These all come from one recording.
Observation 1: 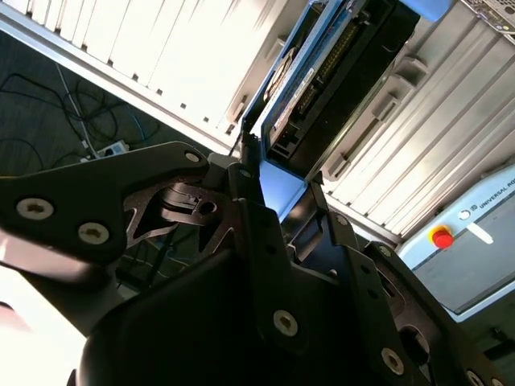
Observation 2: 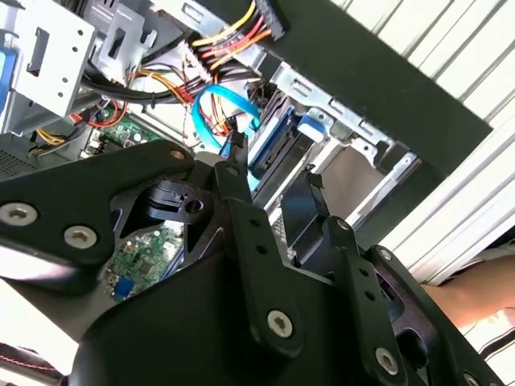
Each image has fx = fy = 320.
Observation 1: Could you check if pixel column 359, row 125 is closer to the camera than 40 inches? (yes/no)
yes

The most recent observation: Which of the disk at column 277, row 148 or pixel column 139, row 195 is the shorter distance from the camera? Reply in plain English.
Checking the disk at column 277, row 148 against pixel column 139, row 195, the one with less depth is pixel column 139, row 195.

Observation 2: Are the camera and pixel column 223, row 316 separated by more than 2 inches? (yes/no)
yes

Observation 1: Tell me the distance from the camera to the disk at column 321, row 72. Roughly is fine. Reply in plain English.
From where the picture was taken, the disk at column 321, row 72 is about 5 inches away.

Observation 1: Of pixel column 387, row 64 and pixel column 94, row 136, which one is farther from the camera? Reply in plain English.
Between pixel column 94, row 136 and pixel column 387, row 64, the one lying at greater depth is pixel column 94, row 136.

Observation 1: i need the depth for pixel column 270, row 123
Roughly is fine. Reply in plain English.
The camera is separated from pixel column 270, row 123 by 6 inches.

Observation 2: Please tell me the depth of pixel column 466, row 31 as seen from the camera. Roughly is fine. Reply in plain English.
From where the picture was taken, pixel column 466, row 31 is about 12 inches away.

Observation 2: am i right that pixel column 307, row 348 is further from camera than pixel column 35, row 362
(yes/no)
no

